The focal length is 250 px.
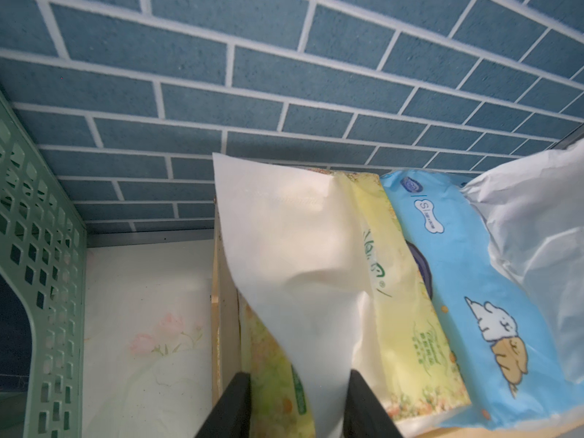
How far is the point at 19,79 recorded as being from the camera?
204mm

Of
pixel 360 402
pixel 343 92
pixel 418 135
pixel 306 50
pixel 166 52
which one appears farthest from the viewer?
pixel 418 135

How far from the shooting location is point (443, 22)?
239 mm

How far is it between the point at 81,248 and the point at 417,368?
38.8 cm

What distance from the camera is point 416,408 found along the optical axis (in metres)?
0.09

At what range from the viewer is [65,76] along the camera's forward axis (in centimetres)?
20.8

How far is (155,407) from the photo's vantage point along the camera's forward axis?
259 mm

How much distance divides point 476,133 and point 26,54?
531mm

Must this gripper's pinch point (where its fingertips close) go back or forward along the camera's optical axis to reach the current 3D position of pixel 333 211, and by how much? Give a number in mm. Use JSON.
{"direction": "forward", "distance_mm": 37}

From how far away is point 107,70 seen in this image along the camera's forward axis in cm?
21.2

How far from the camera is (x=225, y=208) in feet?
0.34

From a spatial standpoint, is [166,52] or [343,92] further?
[343,92]

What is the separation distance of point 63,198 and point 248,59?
0.26 meters

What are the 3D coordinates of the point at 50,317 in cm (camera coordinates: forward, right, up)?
(22.7, -22.5, -8.5)

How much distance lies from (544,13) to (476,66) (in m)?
0.07

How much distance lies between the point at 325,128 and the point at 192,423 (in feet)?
1.15

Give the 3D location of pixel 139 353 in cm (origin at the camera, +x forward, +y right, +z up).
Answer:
(28.3, -17.9, -14.8)

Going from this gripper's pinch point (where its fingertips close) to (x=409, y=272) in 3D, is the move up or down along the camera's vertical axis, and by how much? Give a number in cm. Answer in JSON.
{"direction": "up", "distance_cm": 2.9}

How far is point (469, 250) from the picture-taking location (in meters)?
0.14

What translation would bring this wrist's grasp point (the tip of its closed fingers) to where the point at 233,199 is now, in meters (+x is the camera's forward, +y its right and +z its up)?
(0.016, -0.027, 0.064)

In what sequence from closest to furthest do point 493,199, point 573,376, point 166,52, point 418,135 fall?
point 573,376
point 493,199
point 166,52
point 418,135

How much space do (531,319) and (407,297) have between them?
2.58 inches

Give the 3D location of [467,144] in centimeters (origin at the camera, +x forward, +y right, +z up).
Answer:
(41.2, 29.3, 11.5)

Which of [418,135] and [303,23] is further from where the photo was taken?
[418,135]

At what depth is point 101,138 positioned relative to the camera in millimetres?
254

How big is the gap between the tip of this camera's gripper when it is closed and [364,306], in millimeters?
38

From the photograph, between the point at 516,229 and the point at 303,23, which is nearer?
the point at 516,229
